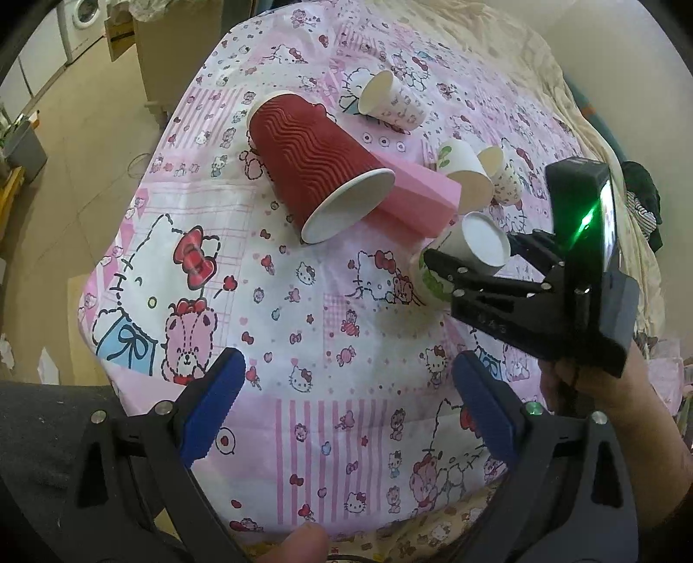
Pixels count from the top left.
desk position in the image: (x=329, y=303)
